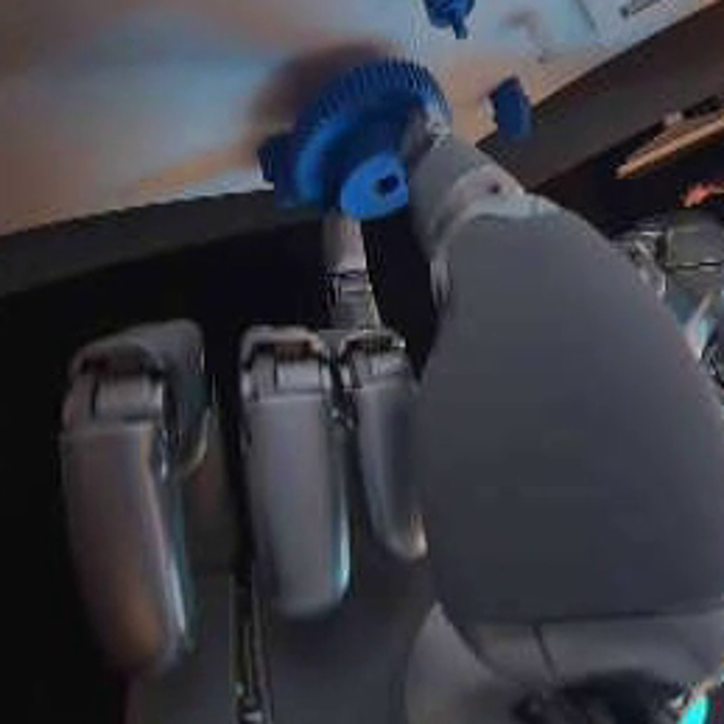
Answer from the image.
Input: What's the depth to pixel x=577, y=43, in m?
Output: 0.134 m
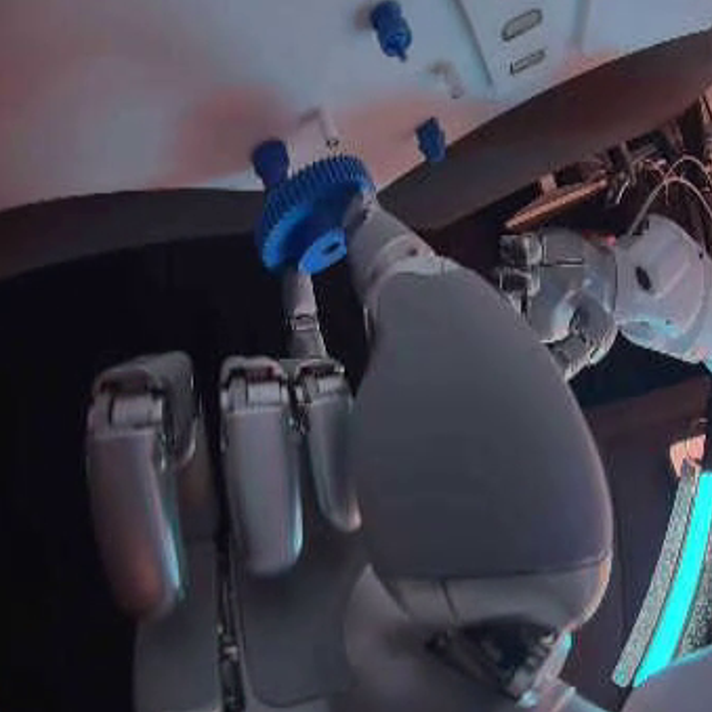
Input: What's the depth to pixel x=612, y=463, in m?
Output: 1.667 m
